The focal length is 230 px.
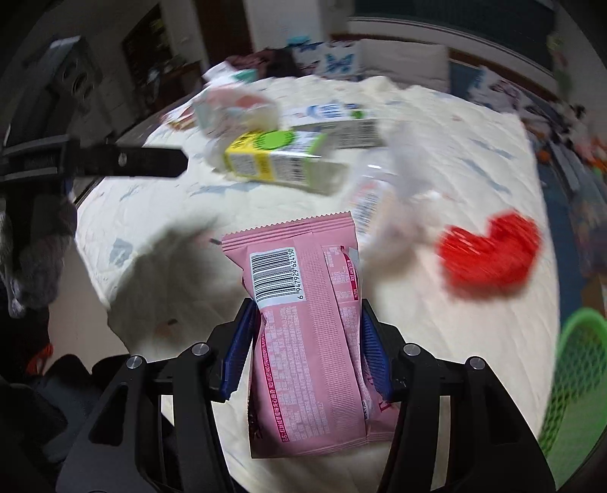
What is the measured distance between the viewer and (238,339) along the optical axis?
0.259ft

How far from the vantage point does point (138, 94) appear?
86.24 inches

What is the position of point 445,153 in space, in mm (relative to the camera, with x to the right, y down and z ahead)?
(191, -125, 260)

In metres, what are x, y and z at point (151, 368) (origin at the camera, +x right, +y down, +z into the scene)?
(-0.058, 0.046, 0.064)

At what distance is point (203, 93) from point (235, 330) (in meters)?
0.277

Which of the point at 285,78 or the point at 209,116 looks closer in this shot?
the point at 209,116

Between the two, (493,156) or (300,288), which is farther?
(493,156)

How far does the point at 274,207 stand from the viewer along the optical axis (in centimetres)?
22.6

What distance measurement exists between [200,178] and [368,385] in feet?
0.985

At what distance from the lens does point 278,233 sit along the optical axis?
119 millimetres

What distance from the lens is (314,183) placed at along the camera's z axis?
220 mm

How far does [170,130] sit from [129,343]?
1.632ft

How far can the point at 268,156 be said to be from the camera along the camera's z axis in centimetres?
21.4

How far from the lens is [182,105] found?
0.509 meters

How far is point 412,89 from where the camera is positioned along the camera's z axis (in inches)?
16.58

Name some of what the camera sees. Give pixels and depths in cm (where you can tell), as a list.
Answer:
- pink snack packet (309, 334): 8.9 cm
- green basket (569, 383)

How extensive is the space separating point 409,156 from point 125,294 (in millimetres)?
360

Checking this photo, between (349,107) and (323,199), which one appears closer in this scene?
(323,199)
